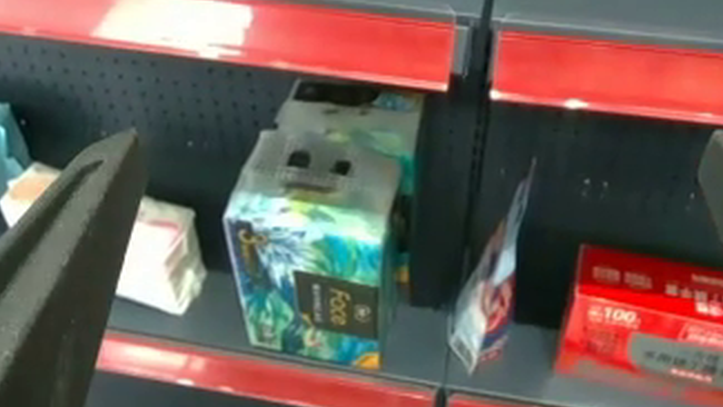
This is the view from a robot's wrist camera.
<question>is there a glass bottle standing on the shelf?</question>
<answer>no, none in view</answer>
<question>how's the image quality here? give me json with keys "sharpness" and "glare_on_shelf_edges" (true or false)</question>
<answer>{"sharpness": "a bit blurry", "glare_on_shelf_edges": true}</answer>
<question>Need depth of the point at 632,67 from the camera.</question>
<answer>410 mm.</answer>
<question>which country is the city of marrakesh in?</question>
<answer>morocco</answer>
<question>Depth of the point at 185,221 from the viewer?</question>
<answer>719 mm.</answer>
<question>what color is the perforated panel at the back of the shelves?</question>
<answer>it's a very dark grey, almost black.</answer>
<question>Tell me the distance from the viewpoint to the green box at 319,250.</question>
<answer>599 mm.</answer>
